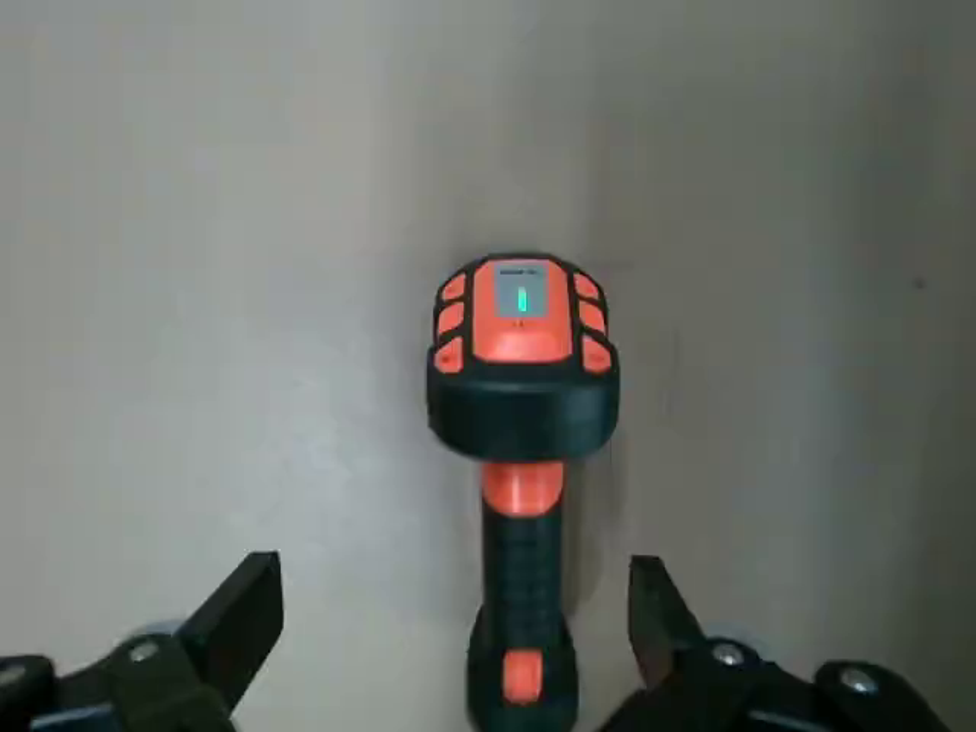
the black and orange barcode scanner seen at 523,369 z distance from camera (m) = 0.195
